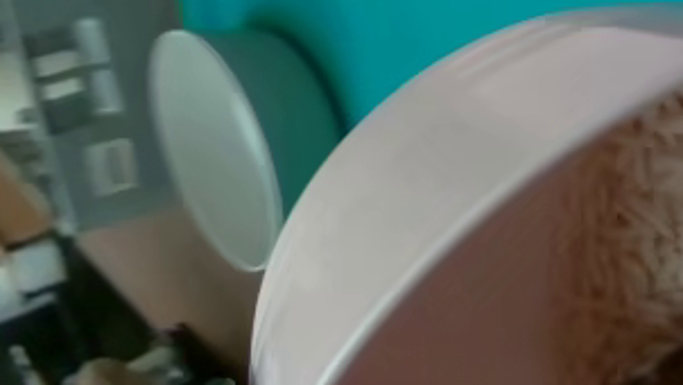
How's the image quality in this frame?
blurry and low-res
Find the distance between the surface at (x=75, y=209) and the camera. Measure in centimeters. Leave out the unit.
43.2
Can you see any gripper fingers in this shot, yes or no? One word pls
No
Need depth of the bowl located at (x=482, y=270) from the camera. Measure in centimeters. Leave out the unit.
12.7
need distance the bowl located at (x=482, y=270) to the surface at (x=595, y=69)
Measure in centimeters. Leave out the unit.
5.9
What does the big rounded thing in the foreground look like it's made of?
It looks like smooth, glossy plastic or ceramic.
